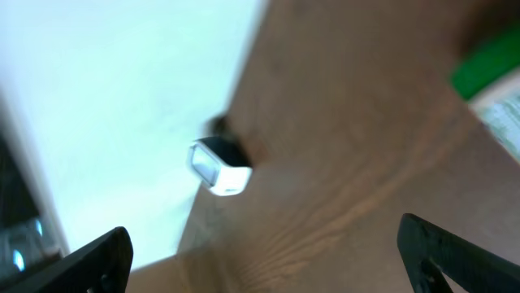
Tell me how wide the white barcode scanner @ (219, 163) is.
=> Probably around 5.6 in.
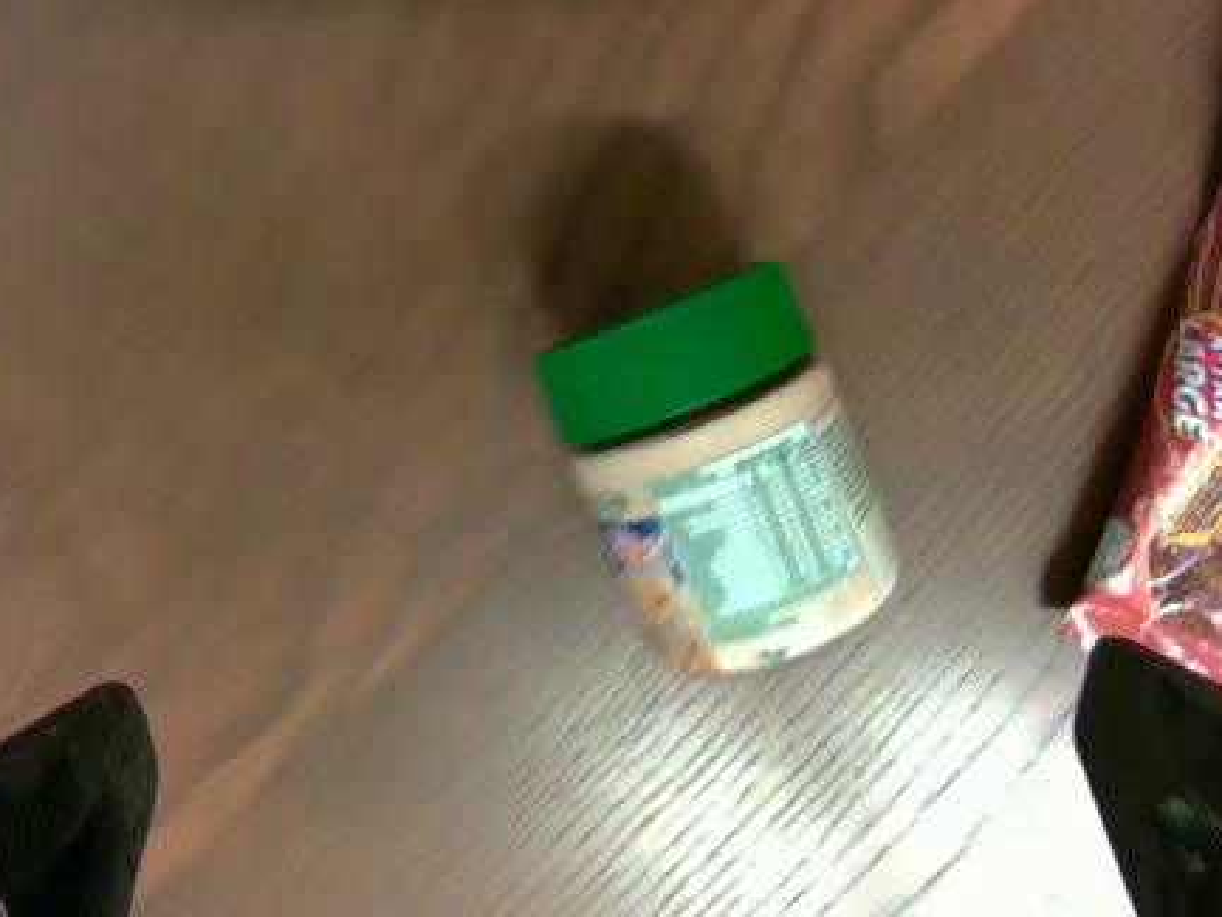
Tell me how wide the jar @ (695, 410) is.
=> Probably around 2.3 in.
